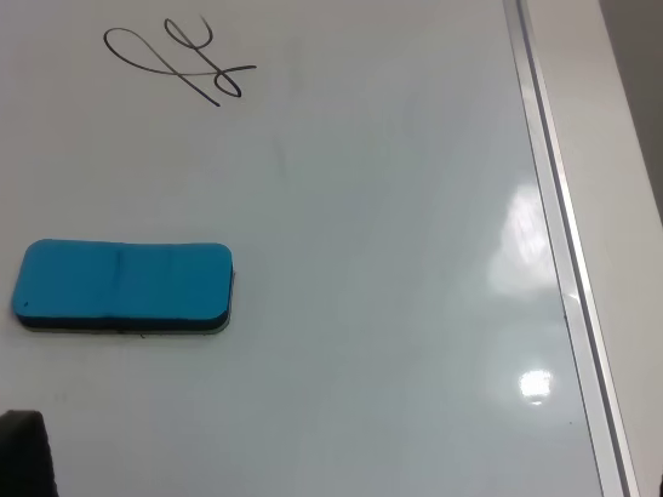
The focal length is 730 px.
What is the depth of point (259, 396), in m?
0.371
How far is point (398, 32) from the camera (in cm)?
54.5
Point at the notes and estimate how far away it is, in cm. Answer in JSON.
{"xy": [182, 62], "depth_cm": 50.8}
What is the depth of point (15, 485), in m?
0.097
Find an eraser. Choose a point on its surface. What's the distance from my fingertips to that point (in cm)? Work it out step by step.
Where the fingertips would meet: at (368, 482), depth ≈ 12.0 cm
Eraser: at (123, 285), depth ≈ 37.7 cm
Forward = object depth − fingertip depth = 37.7 − 12.0 = 25.7 cm
Right of the fingertips ≈ -11.6 cm
Down from the fingertips ≈ -3.6 cm
Distance = √(forward² + right² + down²) = √(25.7² + (-11.6)² + (-3.6)²) = 28.4 cm
